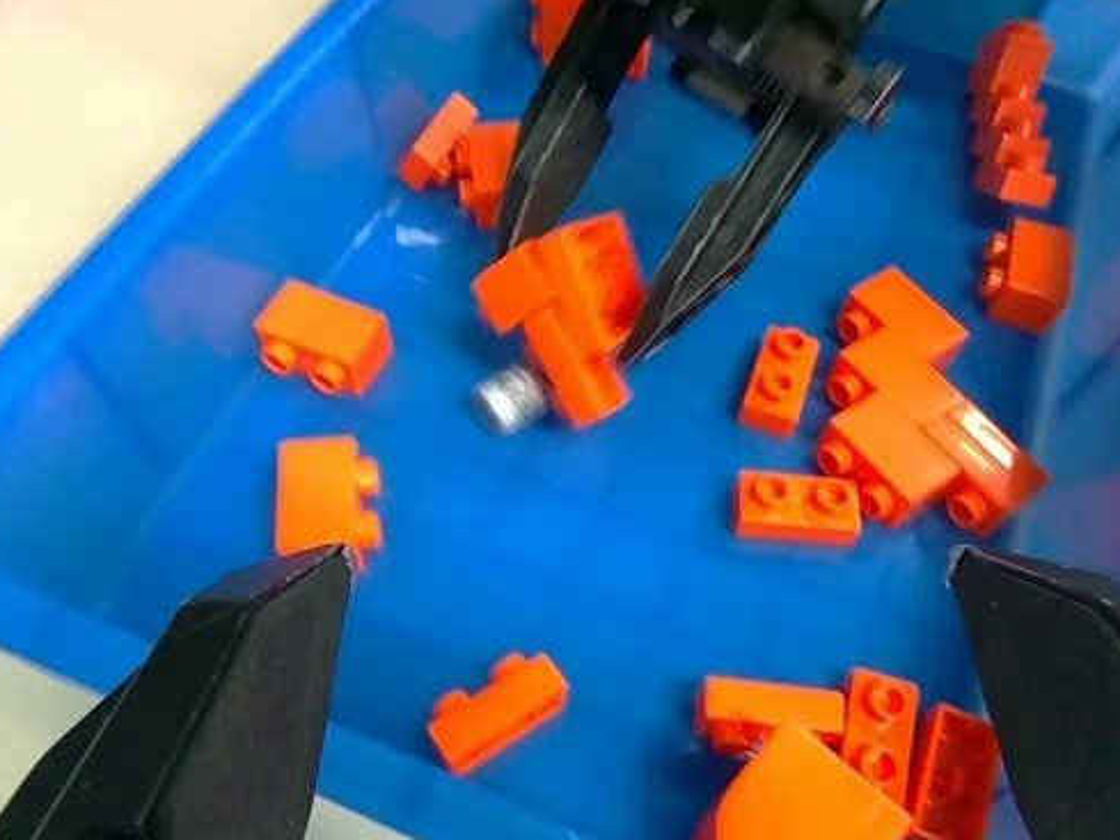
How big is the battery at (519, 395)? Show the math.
Real size ≈ 1.9 cm
Edges: (479, 419), (542, 382)
Apparent size = √((542 − 479)² + (419 − 382)²) = 73 px
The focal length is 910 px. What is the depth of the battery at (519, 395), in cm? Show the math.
Depth = focal length × real size / apparent size = 910 × 1.9 / 73 = 23.7 cm
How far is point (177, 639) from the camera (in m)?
0.07
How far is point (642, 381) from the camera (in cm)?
24.4
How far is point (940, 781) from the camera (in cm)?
18.3
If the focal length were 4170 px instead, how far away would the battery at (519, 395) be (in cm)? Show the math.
Depth = focal length × real size / apparent size = 4170 × 1.9 / 73 = 108.5 cm
